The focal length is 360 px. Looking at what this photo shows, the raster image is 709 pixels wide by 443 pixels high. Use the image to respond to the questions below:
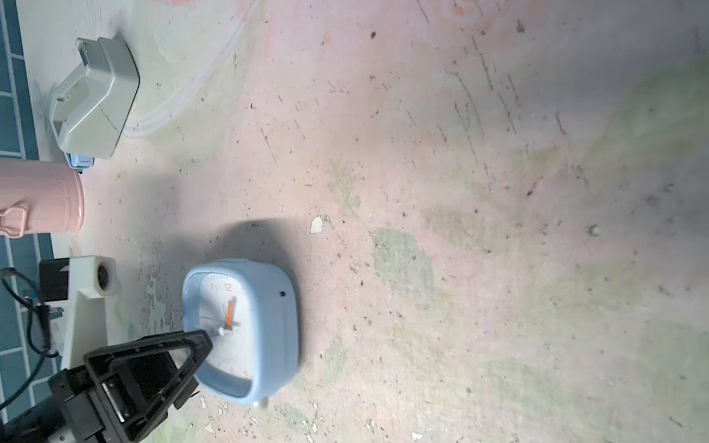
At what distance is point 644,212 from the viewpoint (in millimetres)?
164

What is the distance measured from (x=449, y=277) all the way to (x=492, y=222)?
1.29 inches

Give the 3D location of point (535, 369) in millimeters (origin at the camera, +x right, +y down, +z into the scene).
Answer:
(85, 66, 182)

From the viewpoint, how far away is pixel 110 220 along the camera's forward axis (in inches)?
16.31

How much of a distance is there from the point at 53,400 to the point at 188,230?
0.17 metres

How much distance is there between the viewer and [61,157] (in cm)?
48.7

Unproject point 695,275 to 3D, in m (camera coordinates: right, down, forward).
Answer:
(0.125, 0.020, 0.156)

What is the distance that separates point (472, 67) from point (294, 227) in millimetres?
135

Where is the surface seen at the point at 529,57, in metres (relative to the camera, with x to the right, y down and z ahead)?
(0.074, -0.065, 0.185)

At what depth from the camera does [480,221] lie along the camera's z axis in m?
0.20

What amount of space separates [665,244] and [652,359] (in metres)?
0.04

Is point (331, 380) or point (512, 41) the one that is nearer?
point (512, 41)

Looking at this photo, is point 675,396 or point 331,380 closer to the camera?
point 675,396

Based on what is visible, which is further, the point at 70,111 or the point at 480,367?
the point at 70,111

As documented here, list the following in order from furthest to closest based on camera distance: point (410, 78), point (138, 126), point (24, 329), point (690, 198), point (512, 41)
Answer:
point (24, 329), point (138, 126), point (410, 78), point (512, 41), point (690, 198)

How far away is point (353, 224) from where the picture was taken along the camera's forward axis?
23.2cm

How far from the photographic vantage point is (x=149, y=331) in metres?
0.38

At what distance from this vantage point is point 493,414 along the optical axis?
0.628ft

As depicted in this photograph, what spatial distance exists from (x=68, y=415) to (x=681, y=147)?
338 mm

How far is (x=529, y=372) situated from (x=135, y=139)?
1.299 feet

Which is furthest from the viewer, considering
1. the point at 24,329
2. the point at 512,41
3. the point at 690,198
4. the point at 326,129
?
the point at 24,329

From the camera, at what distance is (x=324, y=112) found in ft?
0.80

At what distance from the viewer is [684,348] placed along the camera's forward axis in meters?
0.16
